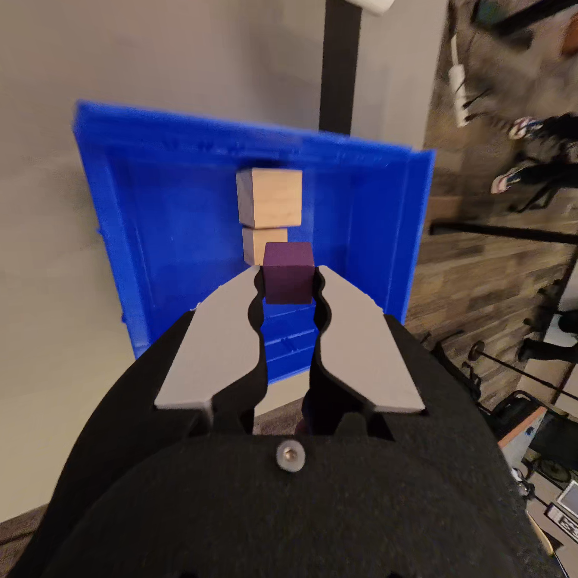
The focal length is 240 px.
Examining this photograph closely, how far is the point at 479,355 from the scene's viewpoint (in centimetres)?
253.5

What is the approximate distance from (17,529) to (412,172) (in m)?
1.941

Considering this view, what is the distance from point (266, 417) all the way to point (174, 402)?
153.8 centimetres

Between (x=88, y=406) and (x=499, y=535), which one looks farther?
(x=88, y=406)

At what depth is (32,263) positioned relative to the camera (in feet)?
0.665

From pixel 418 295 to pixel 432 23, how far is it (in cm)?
167.9

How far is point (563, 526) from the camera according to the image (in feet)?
7.312

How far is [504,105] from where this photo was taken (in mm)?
1513

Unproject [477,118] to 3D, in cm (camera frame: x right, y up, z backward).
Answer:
(111.6, 101.4, -144.0)

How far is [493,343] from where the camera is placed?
274.7 centimetres

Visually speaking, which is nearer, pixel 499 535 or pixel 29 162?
pixel 499 535

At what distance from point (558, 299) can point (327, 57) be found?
14.876 ft

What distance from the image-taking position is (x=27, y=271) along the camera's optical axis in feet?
0.665

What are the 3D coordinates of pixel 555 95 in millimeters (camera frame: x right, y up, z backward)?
(1907, 1383, -1737)

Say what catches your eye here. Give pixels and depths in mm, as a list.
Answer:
- purple cube [287,275]: 118 mm
- blue bin [375,219]: 308 mm

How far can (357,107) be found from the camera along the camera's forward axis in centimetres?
29.7

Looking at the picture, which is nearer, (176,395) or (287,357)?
(176,395)

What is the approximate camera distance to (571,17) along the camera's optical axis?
1537 mm
